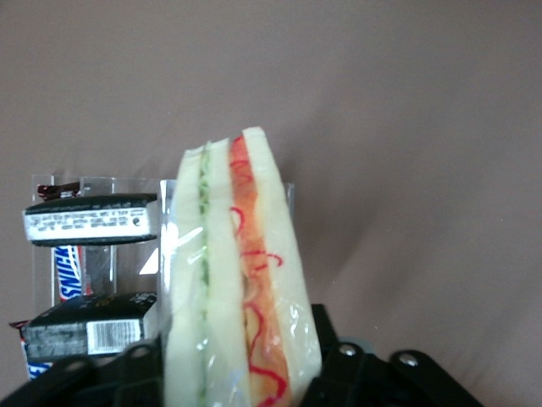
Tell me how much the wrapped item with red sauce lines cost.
I can't tell its price from the photo.
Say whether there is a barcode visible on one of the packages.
Yes, a barcode is visible on one of the dark packages.
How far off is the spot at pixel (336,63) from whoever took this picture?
33.1cm or so.
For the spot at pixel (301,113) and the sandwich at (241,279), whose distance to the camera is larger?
Farther: the spot at pixel (301,113)
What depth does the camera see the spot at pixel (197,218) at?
I'd estimate 13.1cm.
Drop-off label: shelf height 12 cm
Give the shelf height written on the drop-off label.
12 cm
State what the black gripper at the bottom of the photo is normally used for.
It is normally used for grasping and holding objects.
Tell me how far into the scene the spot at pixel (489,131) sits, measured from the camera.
Roughly 33.5cm.
